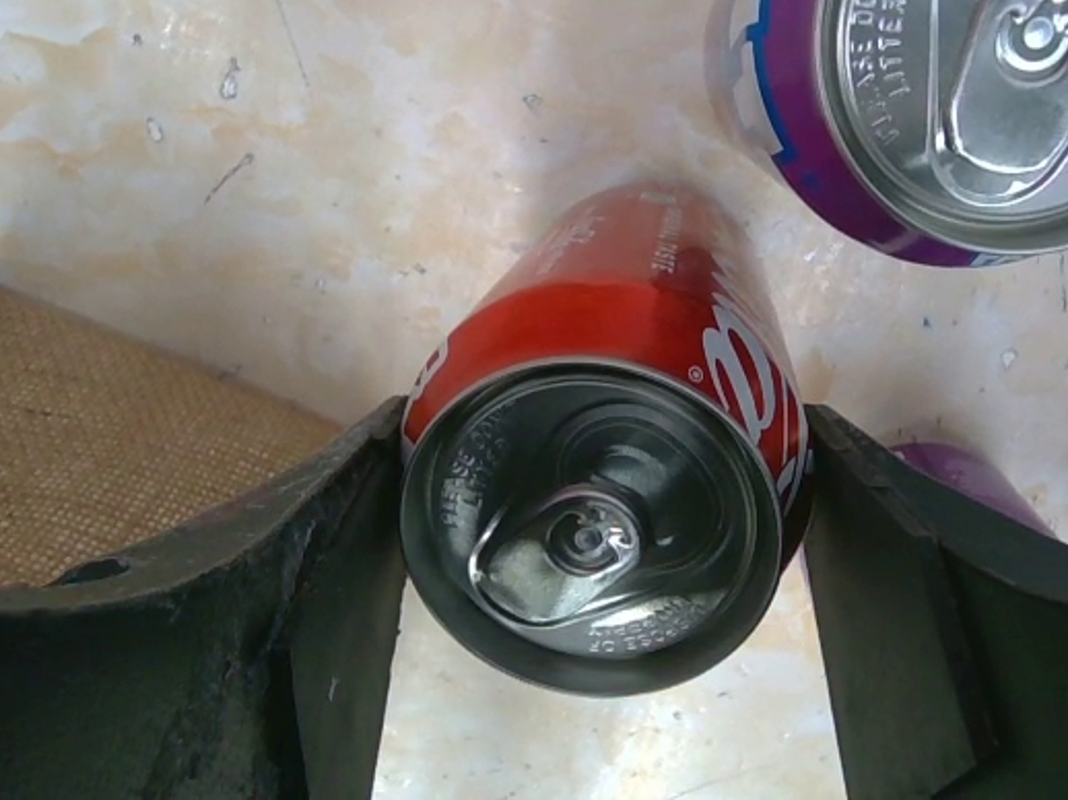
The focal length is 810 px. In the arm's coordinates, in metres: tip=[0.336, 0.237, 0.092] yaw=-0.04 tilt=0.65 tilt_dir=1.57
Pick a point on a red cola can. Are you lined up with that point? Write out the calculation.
Red cola can: pixel (605, 429)
Where the gripper would land if it went straight down: (618, 421)
Error right in the image ≈ -0.001 m
Error up in the image ≈ 0.013 m
Image right, in the arm's axes = (cos(yaw), sin(yaw)) = (cos(-0.04), sin(-0.04)) = (0.999, -0.040)
Image up, in the arm's axes = (-sin(yaw), cos(yaw)) = (0.040, 0.999)
Move = error right × image right + error up × image up = -0.001 × (0.999, -0.040) + 0.013 × (0.040, 0.999) = (0.000, 0.013) m
Goal = tip + move = (0.336, 0.237) + (0.000, 0.013) = (0.336, 0.250) m
Length of the move = √(0.000² + 0.013²) = 0.013 m
Lined up (within 0.02 m)? 0.013 < 0.02, so yes
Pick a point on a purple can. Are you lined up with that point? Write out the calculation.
Purple can: pixel (990, 36)
Where the gripper would land if it went straight down: (618, 421)
Error right in the image ≈ 0.044 m
Error up in the image ≈ 0.065 m
Image right, in the arm's axes = (cos(yaw), sin(yaw)) = (cos(-0.04), sin(-0.04)) = (0.999, -0.040)
Image up, in the arm's axes = (-sin(yaw), cos(yaw)) = (0.040, 0.999)
Move = error right × image right + error up × image up = 0.044 × (0.999, -0.040) + 0.065 × (0.040, 0.999) = (0.047, 0.063) m
Goal = tip + move = (0.336, 0.237) + (0.047, 0.063) = (0.383, 0.300) m
Length of the move = √(0.047² + 0.063²) = 0.079 m
Lined up (within 0.02 m)? 0.079 ≥ 0.02, so no
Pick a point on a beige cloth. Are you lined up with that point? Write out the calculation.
Beige cloth: pixel (114, 440)
Where the gripper would land if it went straight down: (618, 421)
Error right in the image ≈ -0.131 m
Error up in the image ≈ -0.026 m
Image right, in the arm's axes = (cos(yaw), sin(yaw)) = (cos(-0.04), sin(-0.04)) = (0.999, -0.040)
Image up, in the arm's axes = (-sin(yaw), cos(yaw)) = (0.040, 0.999)
Move = error right × image right + error up × image up = -0.131 × (0.999, -0.040) + (-0.026) × (0.040, 0.999) = (-0.132, -0.021) m
Goal = tip + move = (0.336, 0.237) + (-0.132, -0.021) = (0.204, 0.216) m
Length of the move = √((-0.132)² + (-0.021)²) = 0.134 m
Lined up (within 0.02 m)? 0.134 ≥ 0.02, so no
